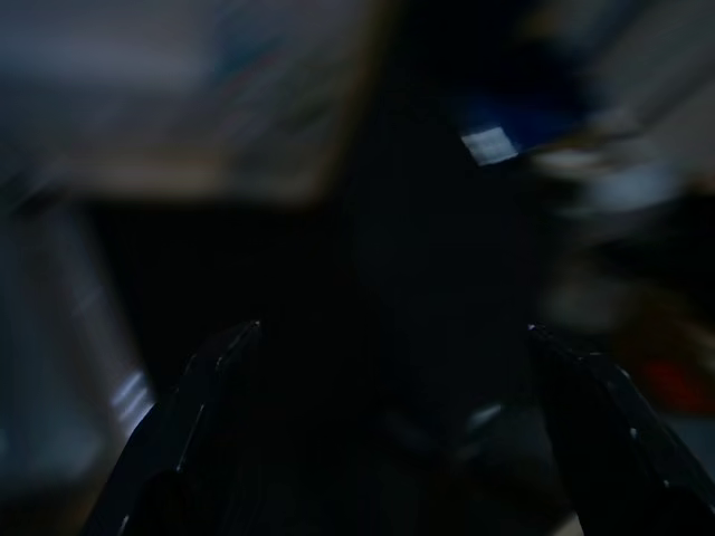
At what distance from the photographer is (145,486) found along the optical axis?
6.2 cm

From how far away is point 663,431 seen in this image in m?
0.071

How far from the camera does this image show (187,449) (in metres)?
0.067

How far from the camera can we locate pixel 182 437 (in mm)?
69

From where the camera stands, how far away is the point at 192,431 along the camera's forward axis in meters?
0.070

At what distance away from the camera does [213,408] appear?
77mm

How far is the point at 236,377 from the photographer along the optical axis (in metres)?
0.089
